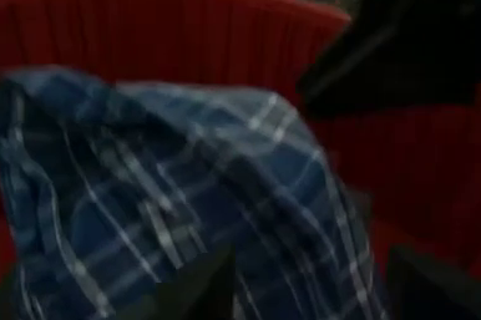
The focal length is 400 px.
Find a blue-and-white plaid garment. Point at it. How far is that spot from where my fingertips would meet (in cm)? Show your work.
Where the fingertips would meet: at (315, 262), depth: about 11.0 cm
Blue-and-white plaid garment: at (157, 171), depth: about 20.0 cm
Forward = object depth - fingertip depth = 20.0 - 11.0 = 9.0 cm
Right of the fingertips: about -7.0 cm
Down from the fingertips: about -2.9 cm
Straight-line distance = sqrt(forward^2 + right^2 + down^2) = sqrt(9.0^2 + (-7.0)^2 + (-2.9)^2) = 11.8 cm
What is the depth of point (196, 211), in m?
0.198
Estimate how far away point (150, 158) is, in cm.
20.1
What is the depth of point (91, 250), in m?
0.192
